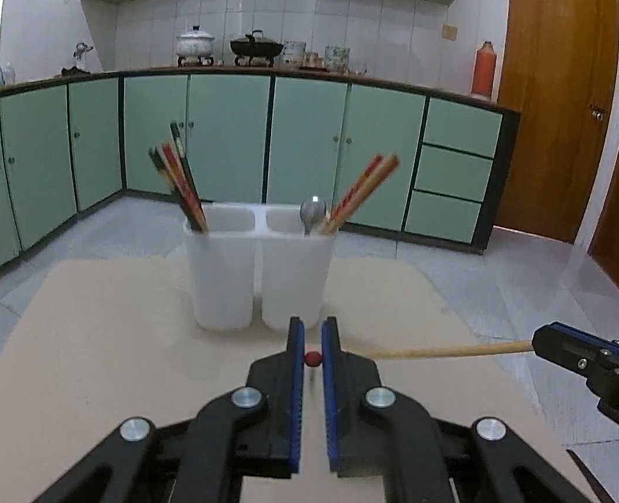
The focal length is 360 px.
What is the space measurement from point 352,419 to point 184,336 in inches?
13.09

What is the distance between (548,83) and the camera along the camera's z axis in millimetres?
1712

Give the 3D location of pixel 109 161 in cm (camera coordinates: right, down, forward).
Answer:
(-117.8, -52.4, 182.6)

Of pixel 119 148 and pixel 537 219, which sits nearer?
pixel 119 148

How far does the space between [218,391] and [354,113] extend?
1520 millimetres

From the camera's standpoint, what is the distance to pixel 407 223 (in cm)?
178.0

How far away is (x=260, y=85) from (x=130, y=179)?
1029mm

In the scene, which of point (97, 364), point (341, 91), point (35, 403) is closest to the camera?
point (35, 403)

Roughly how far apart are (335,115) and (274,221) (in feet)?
4.488

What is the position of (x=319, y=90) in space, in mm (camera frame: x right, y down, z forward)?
(47, -756, 1563)

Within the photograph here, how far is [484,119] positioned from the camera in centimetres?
145.8

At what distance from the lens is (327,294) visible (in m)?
0.476

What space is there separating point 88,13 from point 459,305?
9.426 feet

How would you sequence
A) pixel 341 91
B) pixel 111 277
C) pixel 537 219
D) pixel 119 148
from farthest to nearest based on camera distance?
1. pixel 537 219
2. pixel 119 148
3. pixel 341 91
4. pixel 111 277

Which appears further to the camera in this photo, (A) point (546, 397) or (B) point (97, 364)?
(A) point (546, 397)

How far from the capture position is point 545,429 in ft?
0.909

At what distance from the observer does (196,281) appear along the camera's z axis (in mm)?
355

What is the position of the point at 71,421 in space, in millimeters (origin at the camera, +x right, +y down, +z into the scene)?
(-214, 154, 244)

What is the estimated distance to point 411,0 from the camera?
1697 millimetres

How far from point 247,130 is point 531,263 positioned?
172.2 cm

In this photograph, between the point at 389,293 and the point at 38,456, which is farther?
the point at 389,293

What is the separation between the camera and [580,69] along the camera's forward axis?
1.596 metres

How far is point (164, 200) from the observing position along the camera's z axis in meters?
2.033
